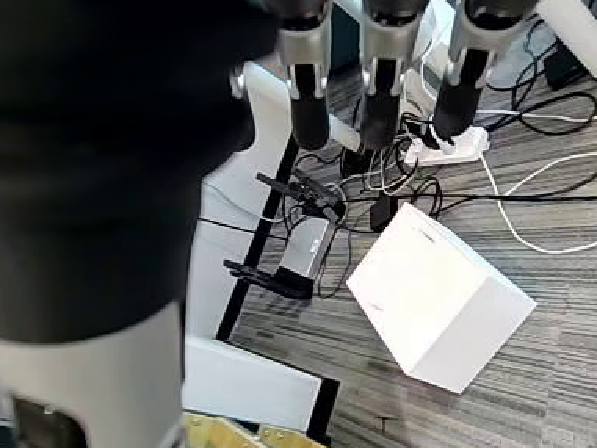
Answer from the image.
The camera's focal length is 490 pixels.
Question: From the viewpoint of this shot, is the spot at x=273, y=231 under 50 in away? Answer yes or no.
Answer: No.

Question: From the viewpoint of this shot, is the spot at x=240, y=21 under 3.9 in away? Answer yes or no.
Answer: Yes.

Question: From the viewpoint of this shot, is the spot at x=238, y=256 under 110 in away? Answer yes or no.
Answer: Yes.

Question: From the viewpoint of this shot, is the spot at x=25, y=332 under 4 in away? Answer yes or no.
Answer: Yes.

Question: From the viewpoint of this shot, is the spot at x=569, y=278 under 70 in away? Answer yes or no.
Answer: Yes.

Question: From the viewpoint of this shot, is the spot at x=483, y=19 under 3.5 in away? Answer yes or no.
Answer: No.

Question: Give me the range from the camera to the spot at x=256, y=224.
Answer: 64.9 in.

